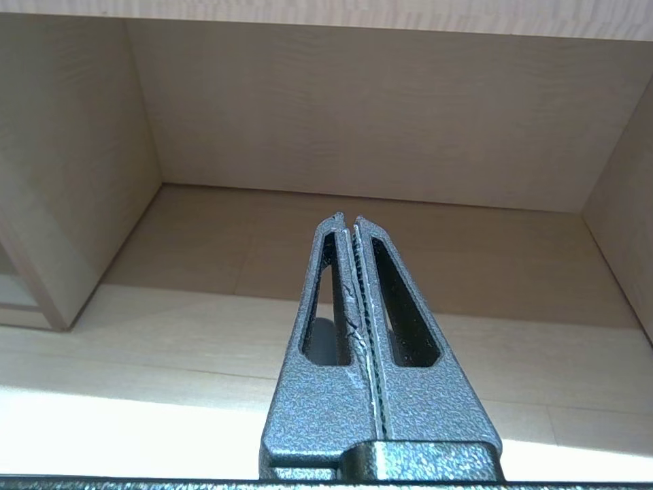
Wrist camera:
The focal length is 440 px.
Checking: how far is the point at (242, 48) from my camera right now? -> Approximately 98.4 centimeters
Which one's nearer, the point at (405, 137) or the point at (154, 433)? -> The point at (154, 433)
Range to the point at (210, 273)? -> Approximately 99.7 centimeters
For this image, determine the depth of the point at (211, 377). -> Approximately 80.8 centimeters
